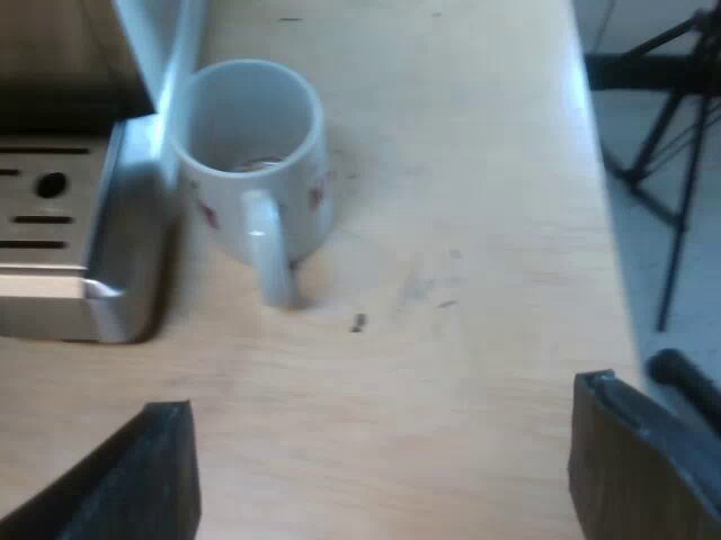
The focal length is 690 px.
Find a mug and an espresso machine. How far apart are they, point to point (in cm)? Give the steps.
Mug: at (249, 128), depth ≈ 41.6 cm
Espresso machine: at (94, 70), depth ≈ 39.4 cm
Difference in the image plane ≈ 8.8 cm
Depth difference = 41.6 - 39.4 = 2.2 cm
Straight-line distance = sqrt(difference in the image plane^2 + depth difference^2) = sqrt(8.8^2 + 2.2^2) = 9.1 cm
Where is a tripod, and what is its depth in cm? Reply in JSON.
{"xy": [684, 75], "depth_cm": 112.0}
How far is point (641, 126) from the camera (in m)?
1.440
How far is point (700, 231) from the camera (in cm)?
133.9
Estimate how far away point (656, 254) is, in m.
1.298
